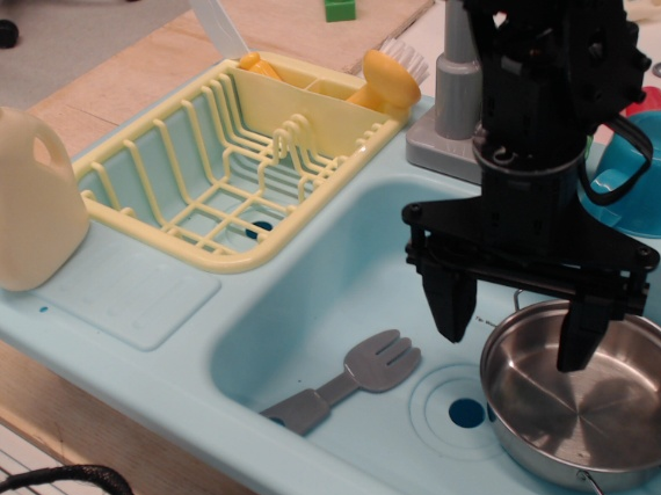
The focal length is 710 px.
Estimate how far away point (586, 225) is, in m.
0.280
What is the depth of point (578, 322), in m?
0.283
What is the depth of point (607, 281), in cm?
27.3
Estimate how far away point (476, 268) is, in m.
0.299
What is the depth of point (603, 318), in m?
0.276
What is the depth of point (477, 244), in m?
0.281
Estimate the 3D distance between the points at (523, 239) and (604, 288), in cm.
3.8
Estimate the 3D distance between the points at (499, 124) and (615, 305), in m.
0.092
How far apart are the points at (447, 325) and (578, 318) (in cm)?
6.2
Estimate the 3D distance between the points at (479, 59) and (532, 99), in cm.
3.0
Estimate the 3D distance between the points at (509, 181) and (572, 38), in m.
0.063
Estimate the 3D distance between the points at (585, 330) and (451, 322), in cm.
6.0
